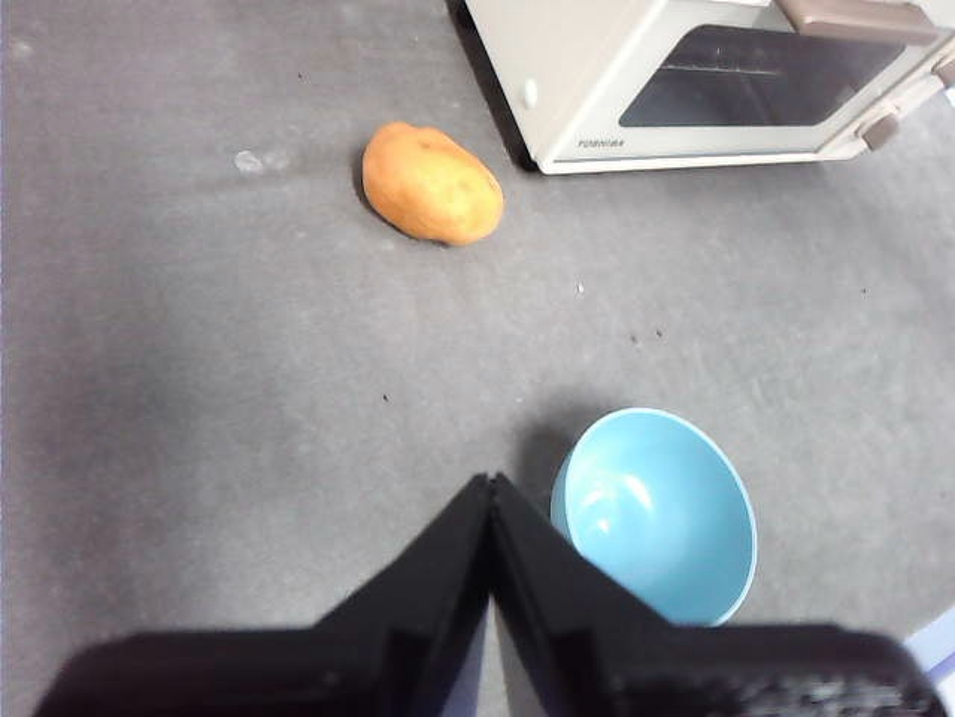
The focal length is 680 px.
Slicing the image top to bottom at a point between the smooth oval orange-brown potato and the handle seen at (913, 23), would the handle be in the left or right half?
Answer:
right
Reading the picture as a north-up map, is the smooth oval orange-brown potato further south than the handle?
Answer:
yes
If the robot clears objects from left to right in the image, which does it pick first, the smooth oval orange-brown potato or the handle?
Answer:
the smooth oval orange-brown potato
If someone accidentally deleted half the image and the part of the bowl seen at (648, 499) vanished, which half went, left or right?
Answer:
right
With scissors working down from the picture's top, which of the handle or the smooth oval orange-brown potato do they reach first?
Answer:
the handle
